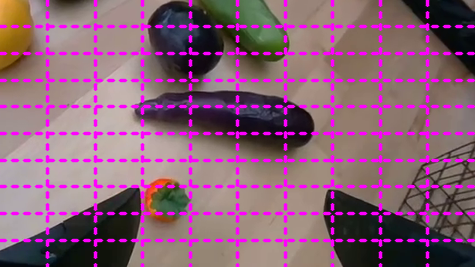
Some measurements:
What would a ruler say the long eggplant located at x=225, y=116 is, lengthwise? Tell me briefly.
I'd say 5.8 inches.

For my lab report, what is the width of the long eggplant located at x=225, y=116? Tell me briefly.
About 1.4 inches.

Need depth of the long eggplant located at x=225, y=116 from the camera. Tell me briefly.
9.8 inches from the camera.

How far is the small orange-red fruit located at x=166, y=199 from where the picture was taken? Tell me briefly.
Somewhere near 8.6 inches.

